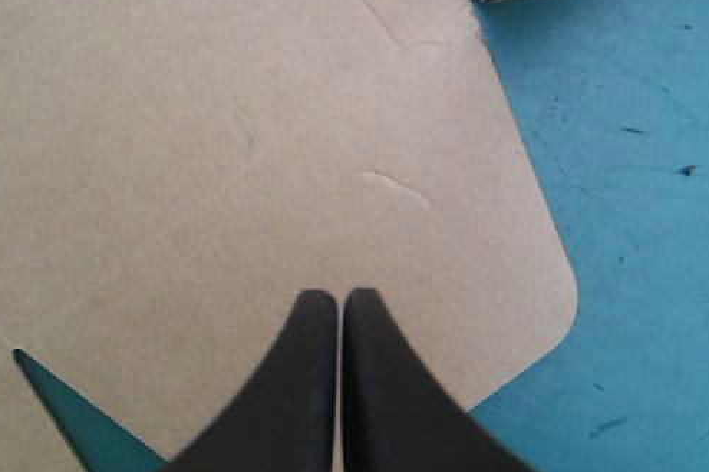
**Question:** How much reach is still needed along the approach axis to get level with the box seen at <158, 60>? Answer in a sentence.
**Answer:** In the gripper's forward direction, the gap from the tips to the box seen at <158, 60> measures 114 mm.

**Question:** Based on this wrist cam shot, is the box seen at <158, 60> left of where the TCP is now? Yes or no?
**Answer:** Yes

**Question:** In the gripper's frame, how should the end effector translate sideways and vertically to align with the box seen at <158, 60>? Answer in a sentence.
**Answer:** The alignment correction needed for the box seen at <158, 60> in the gripper frame is 54 mm to the left and 23 mm up.

